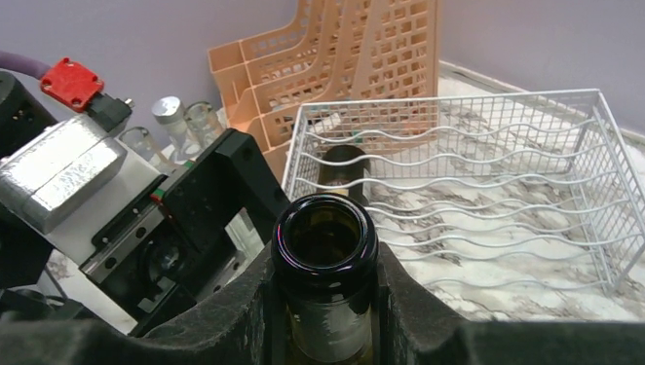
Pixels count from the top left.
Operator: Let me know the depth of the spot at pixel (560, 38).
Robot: 62.9 centimeters.
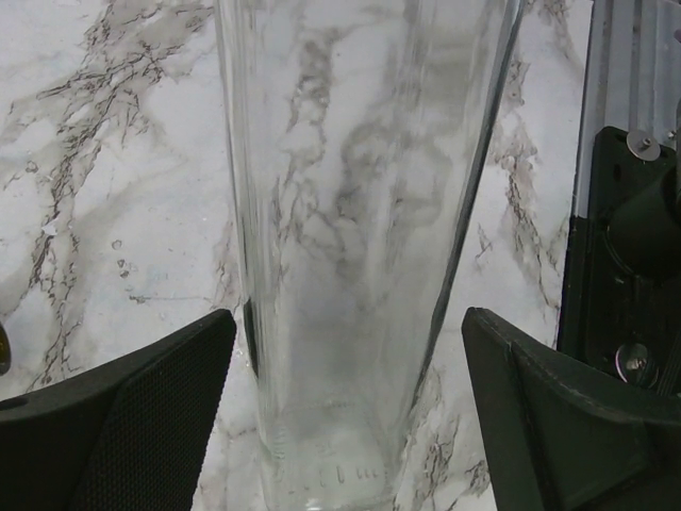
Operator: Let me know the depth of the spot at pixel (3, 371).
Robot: 20.9 centimeters.
